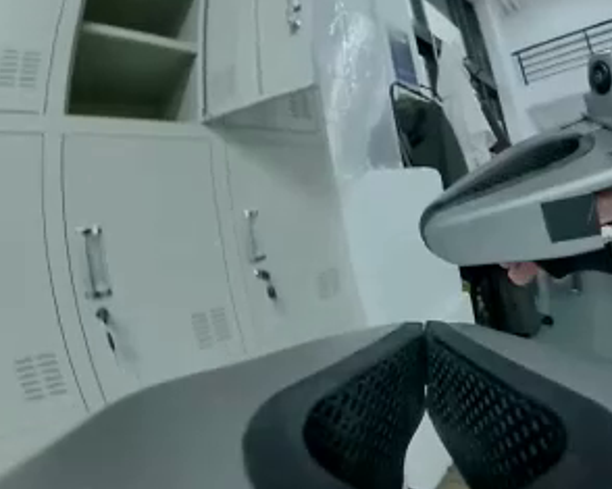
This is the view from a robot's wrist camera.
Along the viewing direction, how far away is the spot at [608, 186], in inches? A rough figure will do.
3 inches
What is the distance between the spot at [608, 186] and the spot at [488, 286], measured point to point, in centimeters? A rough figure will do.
177 centimeters
